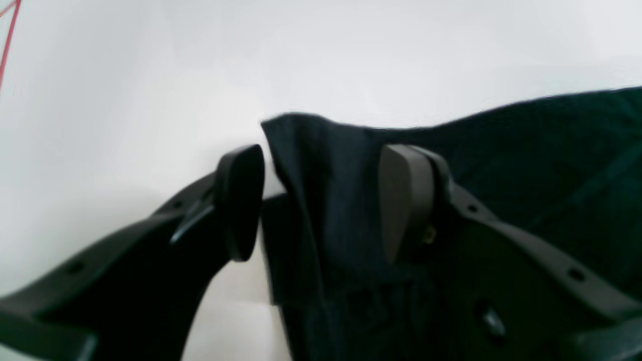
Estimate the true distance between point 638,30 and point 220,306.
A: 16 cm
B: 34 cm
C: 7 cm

B

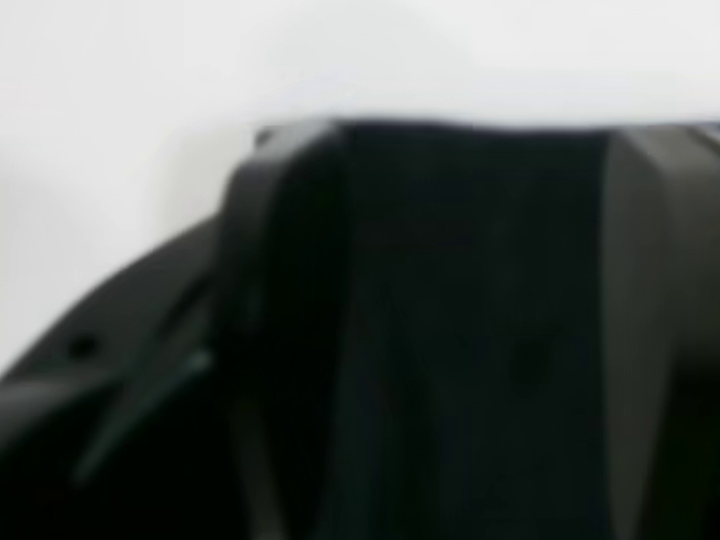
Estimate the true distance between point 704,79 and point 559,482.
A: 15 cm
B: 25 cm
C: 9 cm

C

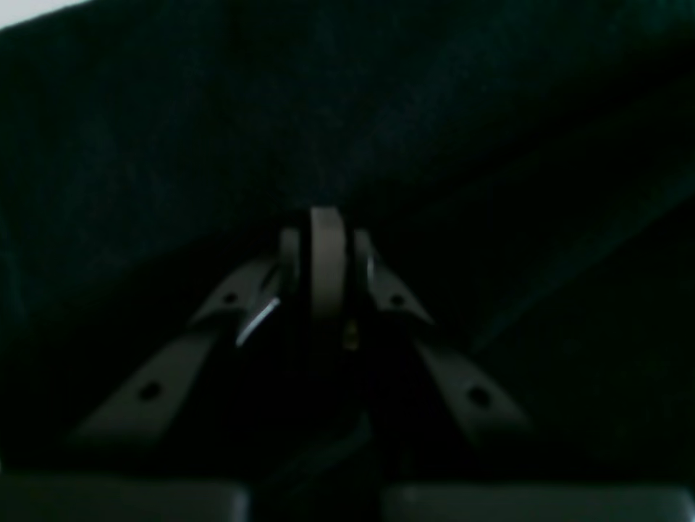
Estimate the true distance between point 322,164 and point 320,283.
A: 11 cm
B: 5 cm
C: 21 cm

B

